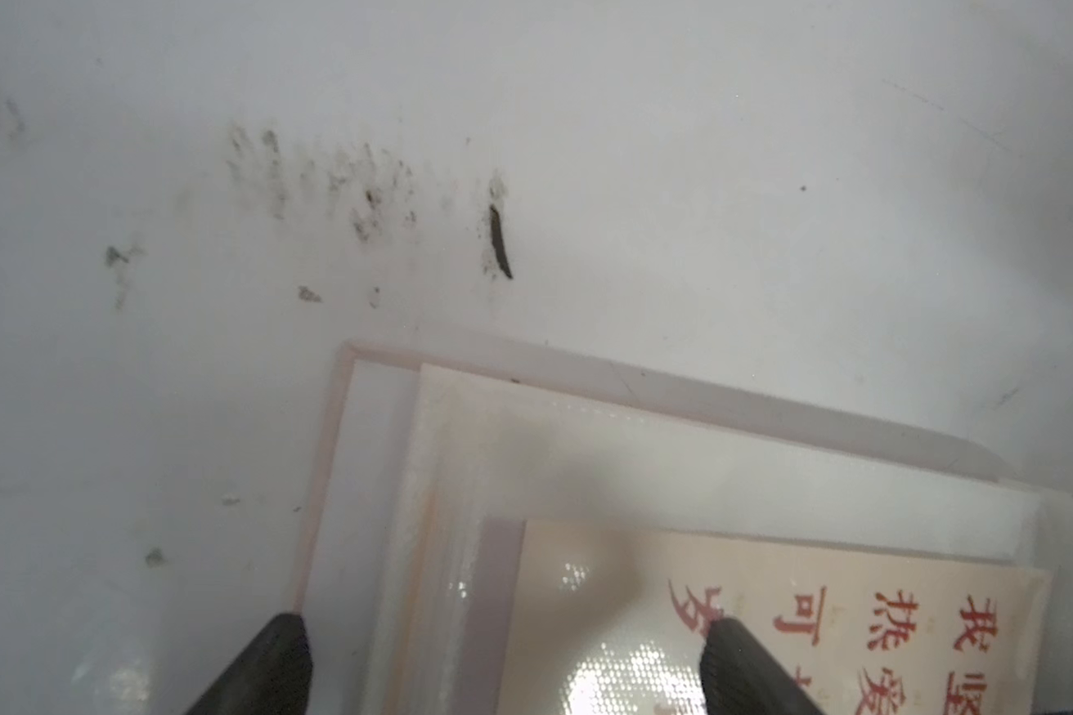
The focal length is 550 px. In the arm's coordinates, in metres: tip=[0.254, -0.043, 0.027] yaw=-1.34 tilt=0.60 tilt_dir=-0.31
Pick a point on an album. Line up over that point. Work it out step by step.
Album: pixel (758, 493)
Where the gripper would land: (506, 630)
Offset right in the picture ≈ 0.058 m
Offset up in the picture ≈ 0.020 m
Picture right, in the arm's axes = (cos(yaw), sin(yaw)) = (cos(-1.34), sin(-1.34)) = (0.229, -0.973)
Picture up, in the arm's axes = (-sin(yaw), cos(yaw)) = (0.973, 0.229)
Move = offset right * picture right + offset up * picture up = 0.058 * (0.229, -0.973) + 0.020 * (0.973, 0.229) = (0.033, -0.052) m
Target = tip + move = (0.254, -0.043) + (0.033, -0.052) = (0.287, -0.095) m
Length of the move = sqrt(0.033^2 + (-0.052)^2) = 0.062 m
Lined up before the move (within 0.02 m)? 0.062 >= 0.02, so no
